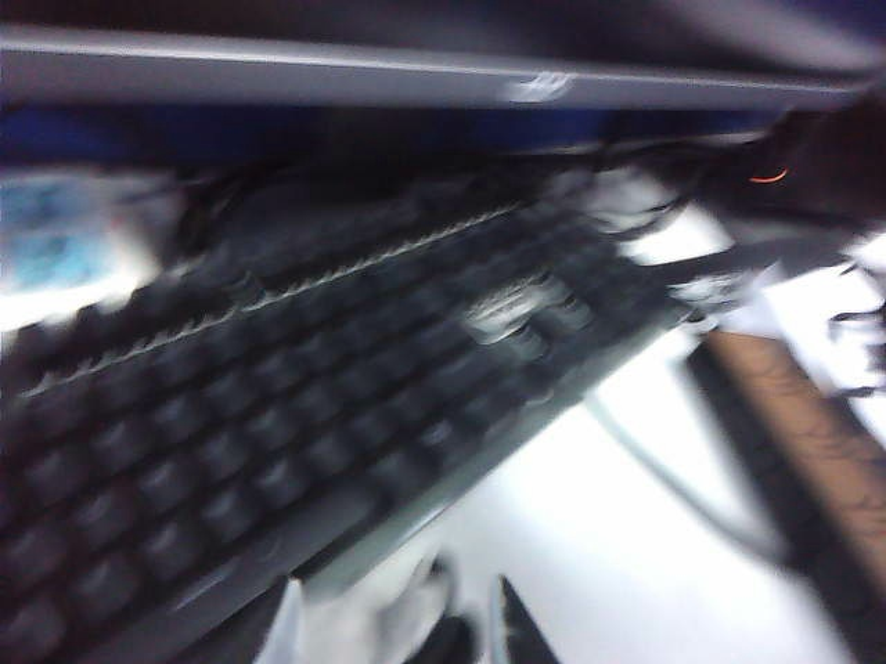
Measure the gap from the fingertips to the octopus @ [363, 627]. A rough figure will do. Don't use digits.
Fourteen centimetres.

